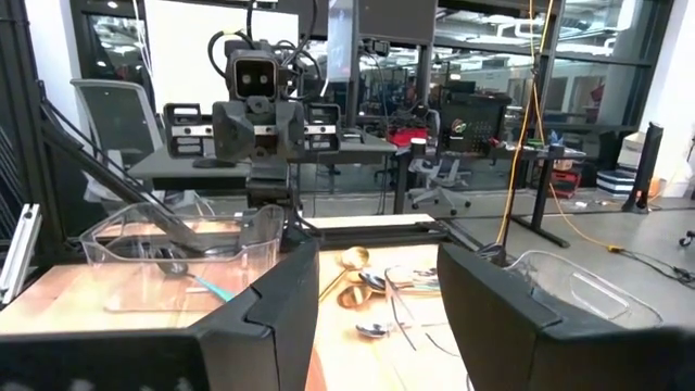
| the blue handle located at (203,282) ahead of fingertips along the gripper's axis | 315 millimetres |
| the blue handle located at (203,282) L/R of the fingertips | Left |
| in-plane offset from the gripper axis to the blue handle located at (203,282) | Left: 221 millimetres, then down: 230 millimetres |
